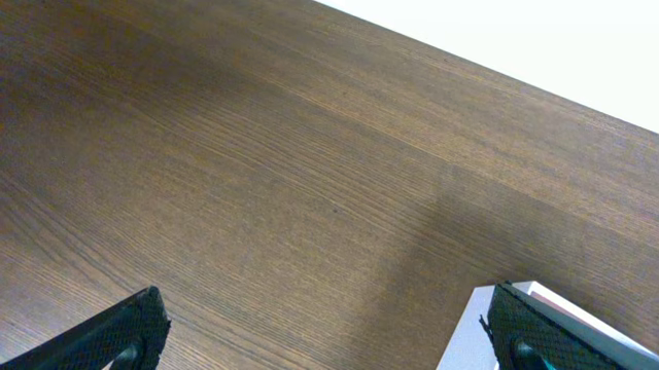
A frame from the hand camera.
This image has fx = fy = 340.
**Question:** Does the surface at column 341, row 147 fall at a range of less than 87 centimeters from the camera?
(A) Yes
(B) No
**Answer:** A

**Question:** Compute the depth difference, the surface at column 314, row 133 minus the surface at column 409, row 322.
(A) 7.0 centimeters
(B) 10.4 centimeters
**Answer:** A

**Question:** Please tell me the depth of the surface at column 129, row 253 as seen from the camera.
(A) 50.6 centimeters
(B) 32.9 centimeters
(C) 77.9 centimeters
**Answer:** B

**Question:** how far away is the surface at column 196, row 160 from the camera in this shot
(A) 73.2 centimeters
(B) 36.8 centimeters
**Answer:** B

**Question:** What's the distance from my viewpoint to the surface at column 467, row 241?
(A) 34.5 centimeters
(B) 23.1 centimeters
(C) 51.5 centimeters
(D) 76.8 centimeters
**Answer:** A

**Question:** the depth at the surface at column 357, row 83?
(A) 12.4 centimeters
(B) 41.1 centimeters
(C) 22.6 centimeters
**Answer:** B

**Question:** how far away is the surface at column 314, row 133 from the surface at column 129, row 253
(A) 22.9 centimeters
(B) 49.7 centimeters
(C) 10.5 centimeters
**Answer:** A

**Question:** For the log: distance between the surface at column 467, row 241 and the surface at column 196, row 160?
(A) 5.3 centimeters
(B) 16.9 centimeters
(C) 30.3 centimeters
(D) 9.5 centimeters
**Answer:** C

